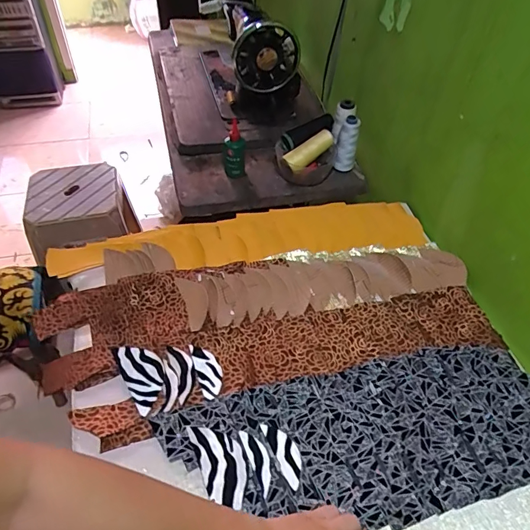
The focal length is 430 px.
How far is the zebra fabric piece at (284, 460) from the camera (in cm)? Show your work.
Edge pixels: (266, 423), (297, 491)
Physical size ≈ 8.7 cm
Apparent size = sqrt((297 - 266)^2 + (491 - 423)^2) = 75 px
Distance = focal length * physical size / apparent size = 430 * 8.7 / 75 = 49.9 cm
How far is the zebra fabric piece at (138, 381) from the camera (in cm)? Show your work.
Edge pixels: (116, 348), (149, 414)
Physical size ≈ 9.8 cm
Apparent size = sqrt((149 - 116)^2 + (414 - 348)^2) = 74 px
Distance = focal length * physical size / apparent size = 430 * 9.8 / 74 = 56.9 cm
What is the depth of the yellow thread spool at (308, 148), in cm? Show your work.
Edge pixels: (287, 165), (333, 136)
Physical size ≈ 10.6 cm
Apparent size = sqrt((333 - 287)^2 + (165 - 136)^2) = 54 px
Distance = focal length * physical size / apparent size = 430 * 10.6 / 54 = 84.4 cm
